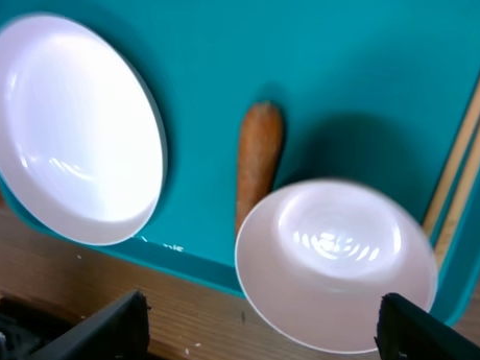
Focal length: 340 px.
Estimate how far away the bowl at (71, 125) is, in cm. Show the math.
Physical size ≈ 18.6 cm
Edges: (4, 27), (138, 229)
Apparent size = sqrt((138 - 4)^2 + (229 - 27)^2) = 242 px
Depth = focal length * physical size / apparent size = 340 * 18.6 / 242 = 26.1 cm
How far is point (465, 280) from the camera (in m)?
0.216
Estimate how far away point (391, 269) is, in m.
0.233
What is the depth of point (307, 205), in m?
0.226
